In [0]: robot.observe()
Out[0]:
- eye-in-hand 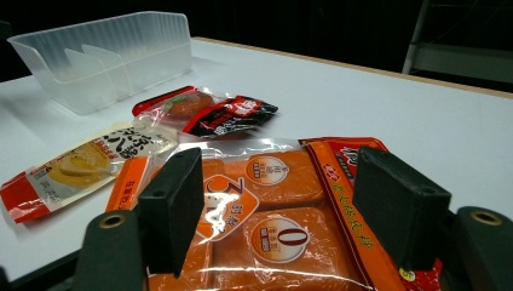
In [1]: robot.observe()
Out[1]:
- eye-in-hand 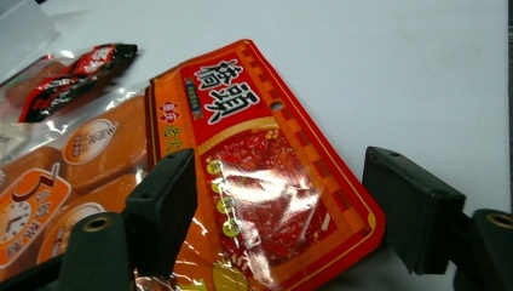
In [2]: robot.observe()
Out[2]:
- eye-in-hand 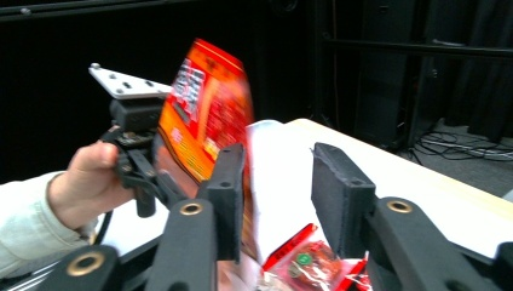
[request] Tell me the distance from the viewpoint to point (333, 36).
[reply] 1499 millimeters
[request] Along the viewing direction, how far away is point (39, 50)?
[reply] 905 millimeters
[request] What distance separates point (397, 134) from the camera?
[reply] 1652 millimeters
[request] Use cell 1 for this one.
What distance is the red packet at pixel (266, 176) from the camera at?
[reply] 125 millimeters
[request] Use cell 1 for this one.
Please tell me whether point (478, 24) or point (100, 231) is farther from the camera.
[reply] point (478, 24)
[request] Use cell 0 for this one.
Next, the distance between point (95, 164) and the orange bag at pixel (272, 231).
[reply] 188 millimeters
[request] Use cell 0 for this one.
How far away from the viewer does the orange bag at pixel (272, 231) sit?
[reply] 169 millimeters
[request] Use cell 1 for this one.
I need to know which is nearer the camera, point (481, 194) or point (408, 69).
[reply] point (481, 194)
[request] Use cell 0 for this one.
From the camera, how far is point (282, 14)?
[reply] 1619 millimeters
